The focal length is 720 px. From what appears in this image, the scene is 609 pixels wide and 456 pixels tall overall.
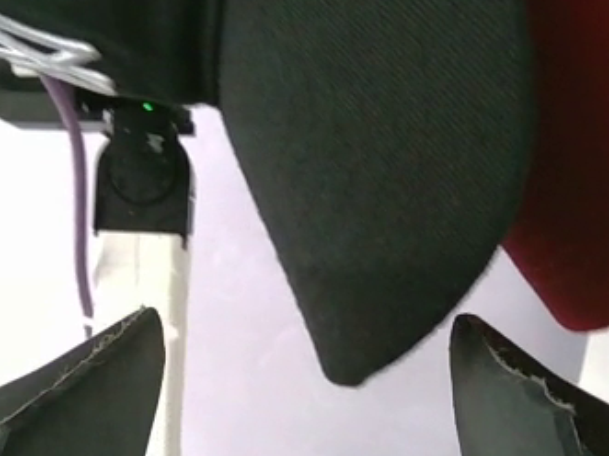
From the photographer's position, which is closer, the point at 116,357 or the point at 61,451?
the point at 61,451

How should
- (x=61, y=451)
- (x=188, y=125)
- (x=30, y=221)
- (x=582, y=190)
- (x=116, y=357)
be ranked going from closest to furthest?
(x=61, y=451), (x=116, y=357), (x=582, y=190), (x=188, y=125), (x=30, y=221)

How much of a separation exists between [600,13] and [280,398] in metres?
0.684

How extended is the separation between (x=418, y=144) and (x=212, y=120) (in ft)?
2.040

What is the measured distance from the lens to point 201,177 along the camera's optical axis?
0.725 metres

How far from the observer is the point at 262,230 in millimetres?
743

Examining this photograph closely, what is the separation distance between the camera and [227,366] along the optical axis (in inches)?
29.84

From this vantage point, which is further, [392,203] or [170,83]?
[170,83]

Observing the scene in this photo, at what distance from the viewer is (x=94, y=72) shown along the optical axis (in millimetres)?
172

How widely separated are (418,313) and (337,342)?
23 millimetres

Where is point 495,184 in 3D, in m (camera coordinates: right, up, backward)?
(0.029, 0.007, -0.109)

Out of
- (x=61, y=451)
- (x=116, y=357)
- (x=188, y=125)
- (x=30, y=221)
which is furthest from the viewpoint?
(x=30, y=221)

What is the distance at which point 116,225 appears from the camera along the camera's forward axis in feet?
1.420

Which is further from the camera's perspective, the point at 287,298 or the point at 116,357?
the point at 287,298

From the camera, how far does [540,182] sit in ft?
0.497

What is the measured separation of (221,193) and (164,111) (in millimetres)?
294

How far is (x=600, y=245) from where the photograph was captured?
0.146 metres

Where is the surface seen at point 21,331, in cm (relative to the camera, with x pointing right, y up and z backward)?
(-27.8, -10.3, -71.7)

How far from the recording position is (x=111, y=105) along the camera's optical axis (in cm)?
44.7

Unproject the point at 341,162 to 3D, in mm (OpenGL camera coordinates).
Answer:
(7, 11, -127)

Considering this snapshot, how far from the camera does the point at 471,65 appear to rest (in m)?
0.107

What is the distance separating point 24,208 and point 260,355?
0.276m
